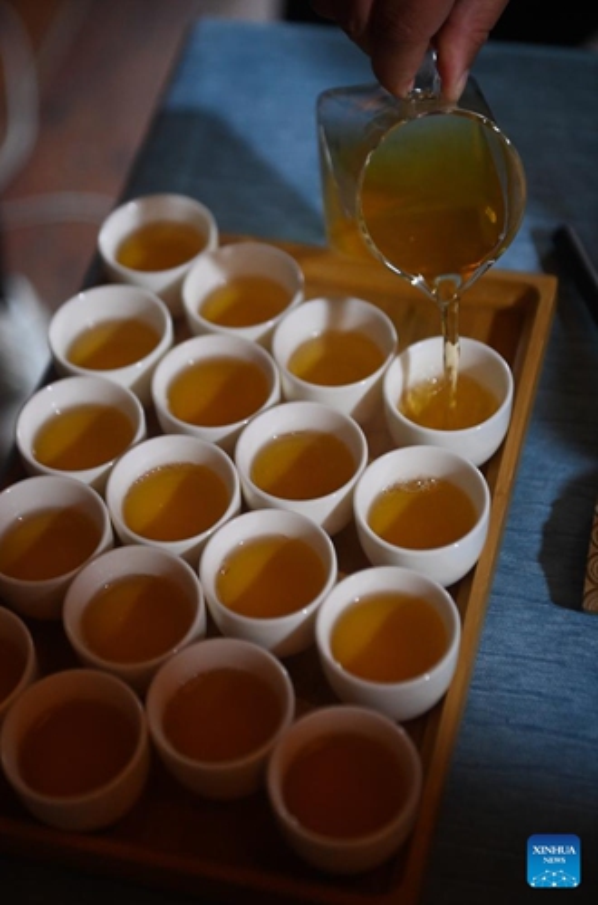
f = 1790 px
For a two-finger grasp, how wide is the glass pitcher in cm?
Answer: 9.3 cm
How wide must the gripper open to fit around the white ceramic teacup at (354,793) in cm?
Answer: 6.6 cm
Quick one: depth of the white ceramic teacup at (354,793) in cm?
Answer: 69.8 cm
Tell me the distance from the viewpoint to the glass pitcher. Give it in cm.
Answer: 81.9 cm
